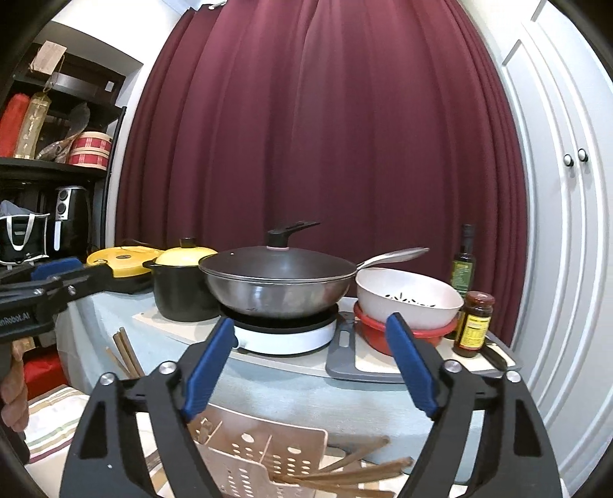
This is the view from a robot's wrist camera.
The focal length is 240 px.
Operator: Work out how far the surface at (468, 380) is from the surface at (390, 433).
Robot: 30.3 cm
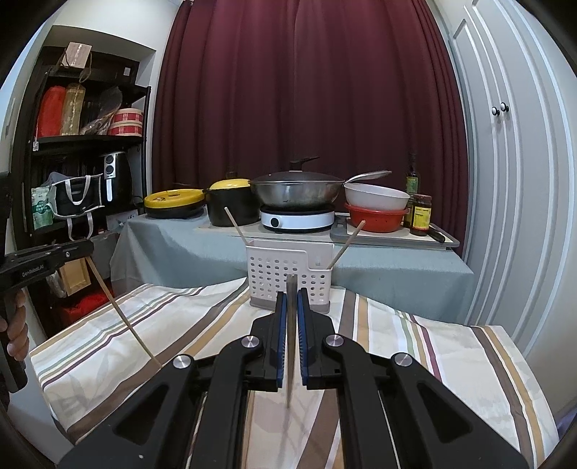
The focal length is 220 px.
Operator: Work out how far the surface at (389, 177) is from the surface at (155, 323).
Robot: 108.0 cm
